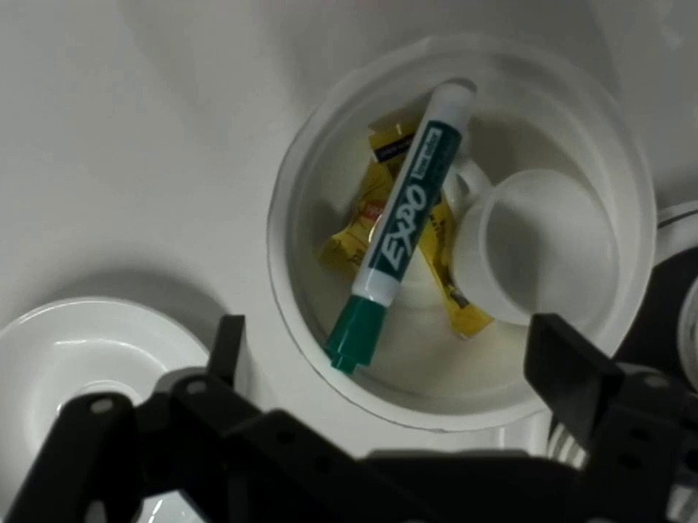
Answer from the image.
Could a parallel gripper set to 0.6 cm close around the green marker at 406,217?
[A] No
[B] Yes
=> A
I need the length of the green marker at 406,217.
[A] 11.7 cm
[B] 6.3 cm
=> A
How much distance separates the camera from the small cup at 570,248?
[A] 10.6 cm
[B] 39.0 cm
[C] 20.3 cm
[D] 5.5 cm
=> C
Tell me the distance between the camera and the green marker at 406,217.
[A] 18.9 cm
[B] 31.3 cm
=> A
